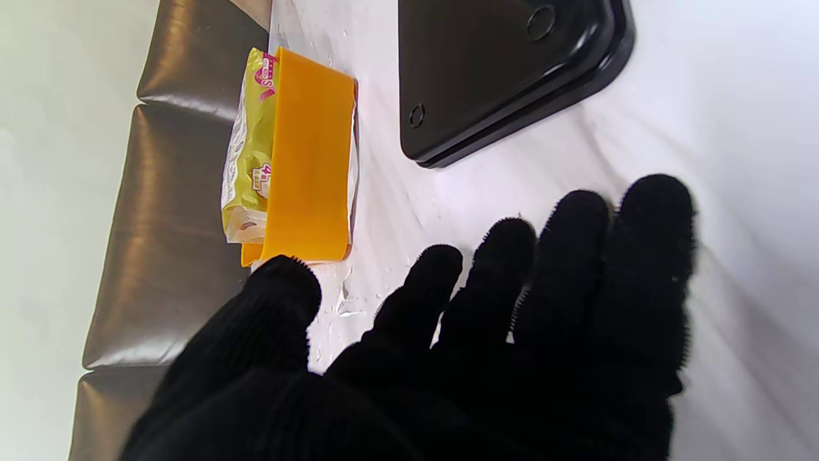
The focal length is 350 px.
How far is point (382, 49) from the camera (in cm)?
26.1
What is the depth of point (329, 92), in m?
0.277
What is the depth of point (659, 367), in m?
0.075
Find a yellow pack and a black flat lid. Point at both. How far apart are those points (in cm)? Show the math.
Yellow pack: pixel (246, 153), depth ≈ 25.0 cm
Black flat lid: pixel (506, 64), depth ≈ 13.1 cm
Offset in the image plane ≈ 15.3 cm
Depth offset = 25.0 − 13.1 = 11.9 cm
Total distance = √(offset in the image plane² + depth offset²) = √(15.3² + 11.9²) = 19.4 cm
